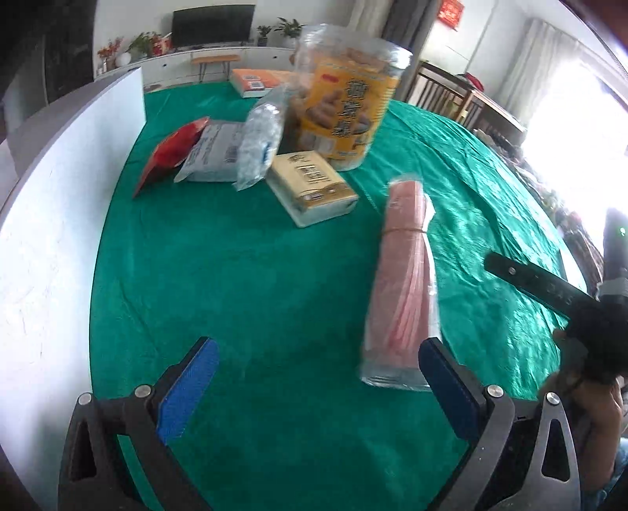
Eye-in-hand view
Roughly how much farther back than the cotton swab bag at (259, 145) is the white packet at (214, 151)?
Answer: 1.7 inches
I'd like the distance from the camera to the green cloth at (274, 295).
Answer: 6.2 inches
What's the camera-distance offset of the book at (255, 80) beyond the red packet at (168, 153)?
Answer: 6.7 inches
Range to point (180, 385)?
Answer: 2.8 inches
Give the 3D distance separating the green cloth at (274, 295) and the cotton swab bag at (259, 145).
Answer: 4.3 inches
How far is the tall yellow snack jar at (341, 98) from where the picture was taken?
Answer: 7.1 inches
Ranking point (270, 390) and the tissue pack at (314, 188) by distance from the camera, which comes out farther?
Answer: the tissue pack at (314, 188)
Please report the distance between the lens and point (406, 243).
Answer: 6.5 inches
